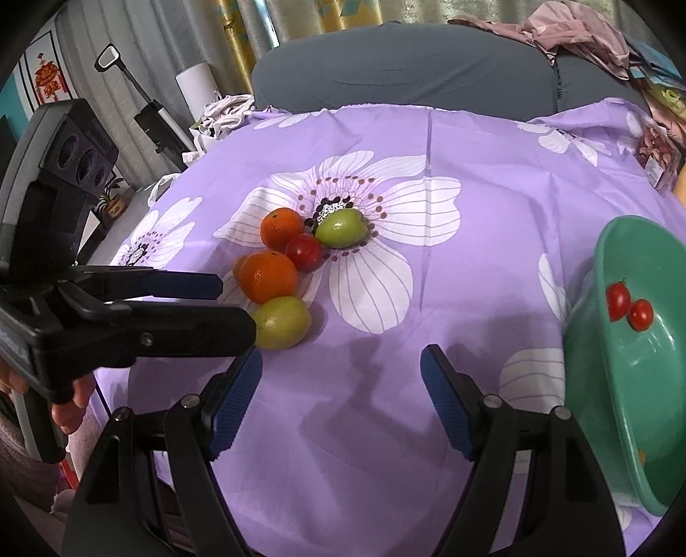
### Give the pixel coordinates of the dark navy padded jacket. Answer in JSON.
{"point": null}

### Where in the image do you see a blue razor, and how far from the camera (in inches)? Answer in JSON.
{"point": null, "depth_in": null}

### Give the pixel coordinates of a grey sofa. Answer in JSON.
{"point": [407, 64]}

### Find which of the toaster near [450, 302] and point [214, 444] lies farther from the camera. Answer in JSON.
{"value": null}

